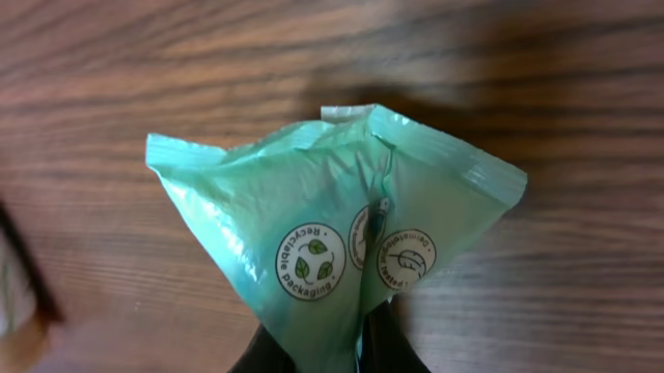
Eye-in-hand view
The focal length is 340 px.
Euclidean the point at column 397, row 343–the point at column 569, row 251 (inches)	2.5
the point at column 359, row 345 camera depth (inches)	2.6
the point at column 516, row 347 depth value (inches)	4.4
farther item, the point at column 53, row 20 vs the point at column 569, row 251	point at column 53, row 20
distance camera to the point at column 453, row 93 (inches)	3.4
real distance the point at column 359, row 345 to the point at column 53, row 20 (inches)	5.8
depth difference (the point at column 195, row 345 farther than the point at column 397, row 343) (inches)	4.4
